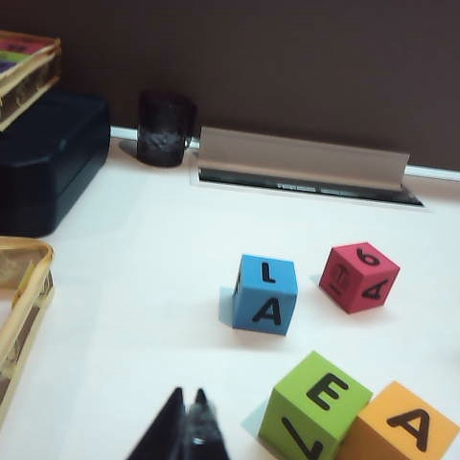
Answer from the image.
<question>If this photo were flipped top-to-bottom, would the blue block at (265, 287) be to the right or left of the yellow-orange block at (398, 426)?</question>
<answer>Left</answer>
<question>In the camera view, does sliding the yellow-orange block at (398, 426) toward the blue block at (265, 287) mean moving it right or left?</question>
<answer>Left</answer>
